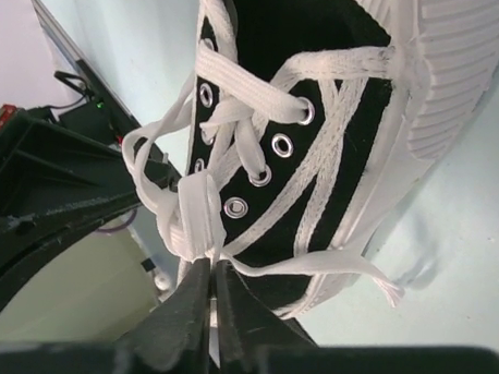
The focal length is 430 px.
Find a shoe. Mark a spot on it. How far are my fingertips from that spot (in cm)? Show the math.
Where the fingertips would meet: at (213, 263), depth ≈ 14.9 cm
Shoe: at (347, 62), depth ≈ 11.1 cm
Forward = object depth − fingertip depth = 11.1 − 14.9 = -3.8 cm
Right of the fingertips ≈ 3.5 cm
Down from the fingertips ≈ -5.7 cm
Straight-line distance = √(forward² + right² + down²) = √((-3.8)² + 3.5² + (-5.7)²) = 7.7 cm
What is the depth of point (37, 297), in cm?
179.4
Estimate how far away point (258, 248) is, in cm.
16.8
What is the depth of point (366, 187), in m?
0.139
